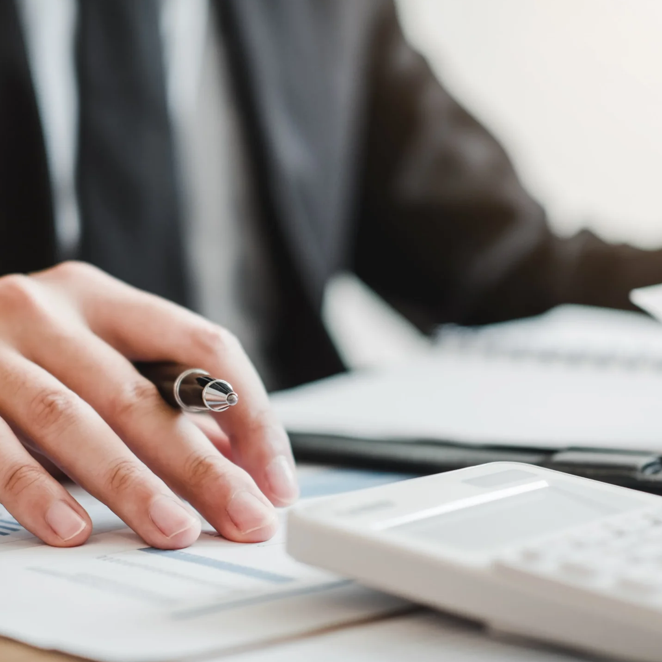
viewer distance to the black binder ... 49.1 cm
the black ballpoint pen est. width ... 1.4 cm
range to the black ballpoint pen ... 48.1 cm
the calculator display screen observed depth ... 40.0 cm
